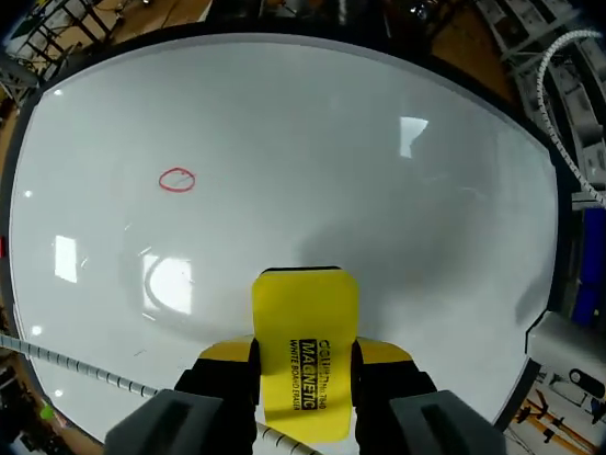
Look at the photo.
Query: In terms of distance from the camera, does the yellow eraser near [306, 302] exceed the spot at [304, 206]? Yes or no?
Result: No
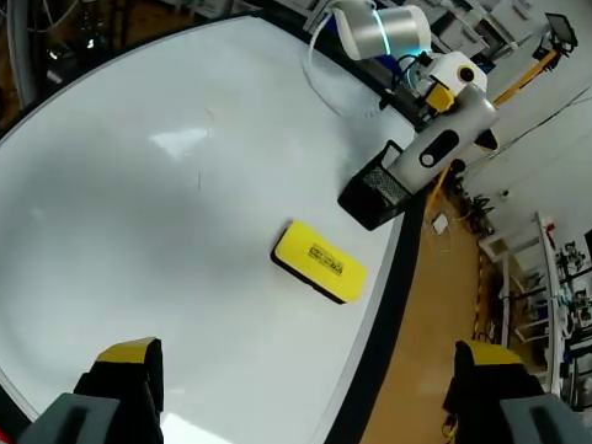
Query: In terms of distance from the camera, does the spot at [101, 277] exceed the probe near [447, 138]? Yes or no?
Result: No
